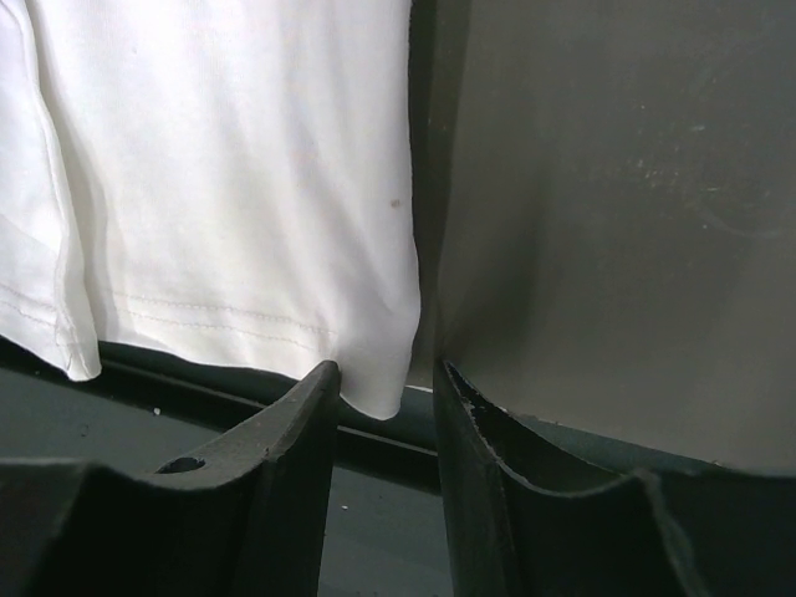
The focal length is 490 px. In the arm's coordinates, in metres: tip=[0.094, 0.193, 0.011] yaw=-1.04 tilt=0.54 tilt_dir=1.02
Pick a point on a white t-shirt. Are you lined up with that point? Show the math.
White t-shirt: at (205, 171)
Going straight down, the gripper lands at: (385, 368)
Error right in the image ≈ -0.052 m
Error up in the image ≈ 0.057 m
Image right, in the arm's axes = (cos(yaw), sin(yaw)) = (cos(-1.04), sin(-1.04)) = (0.506, -0.862)
Image up, in the arm's axes = (-sin(yaw), cos(yaw)) = (0.862, 0.506)
Move = error right × image right + error up × image up = -0.052 × (0.506, -0.862) + 0.057 × (0.862, 0.506) = (0.023, 0.074) m
Goal = tip + move = (0.094, 0.193) + (0.023, 0.074) = (0.117, 0.267) m
Length of the move = √(0.023² + 0.074²) = 0.077 m
Lined up (within 0.02 m)? 0.077 ≥ 0.02, so no
